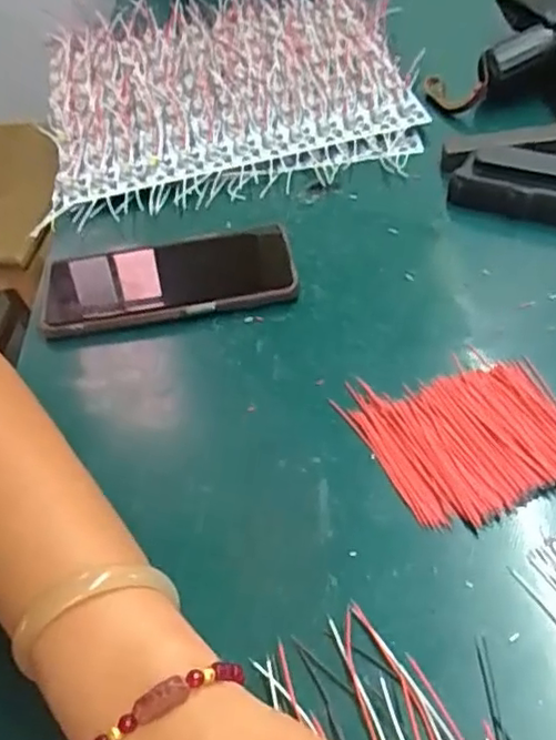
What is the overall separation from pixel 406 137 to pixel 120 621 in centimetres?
45.3

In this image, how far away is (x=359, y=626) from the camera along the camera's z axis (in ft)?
0.93

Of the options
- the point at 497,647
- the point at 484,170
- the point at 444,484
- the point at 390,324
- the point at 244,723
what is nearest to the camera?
the point at 244,723

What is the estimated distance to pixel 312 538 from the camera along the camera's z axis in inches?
12.74

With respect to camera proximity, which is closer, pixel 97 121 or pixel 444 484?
pixel 444 484

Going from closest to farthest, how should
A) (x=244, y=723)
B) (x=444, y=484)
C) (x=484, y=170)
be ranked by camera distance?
(x=244, y=723), (x=444, y=484), (x=484, y=170)

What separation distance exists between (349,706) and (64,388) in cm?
26.1

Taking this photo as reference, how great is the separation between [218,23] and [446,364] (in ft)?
1.52

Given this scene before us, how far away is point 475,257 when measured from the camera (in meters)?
0.46

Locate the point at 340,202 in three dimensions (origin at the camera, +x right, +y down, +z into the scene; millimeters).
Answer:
(47, -116, 521)

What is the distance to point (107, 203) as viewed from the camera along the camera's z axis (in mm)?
553

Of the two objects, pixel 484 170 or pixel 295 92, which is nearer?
pixel 484 170

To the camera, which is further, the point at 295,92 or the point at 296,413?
the point at 295,92

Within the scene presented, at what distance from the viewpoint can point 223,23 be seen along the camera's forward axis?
703mm

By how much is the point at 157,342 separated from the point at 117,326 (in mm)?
28

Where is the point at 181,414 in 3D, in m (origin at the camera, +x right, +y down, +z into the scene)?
(-0.054, 0.028, 0.394)

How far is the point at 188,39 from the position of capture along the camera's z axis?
2.251 feet

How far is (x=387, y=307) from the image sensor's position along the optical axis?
436mm

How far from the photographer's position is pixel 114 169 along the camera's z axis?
0.57 meters

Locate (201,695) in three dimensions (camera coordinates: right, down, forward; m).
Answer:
(-0.025, 0.108, 0.212)

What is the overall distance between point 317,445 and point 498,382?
4.13 inches

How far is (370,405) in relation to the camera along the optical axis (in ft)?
1.23

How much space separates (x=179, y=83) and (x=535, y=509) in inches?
19.62
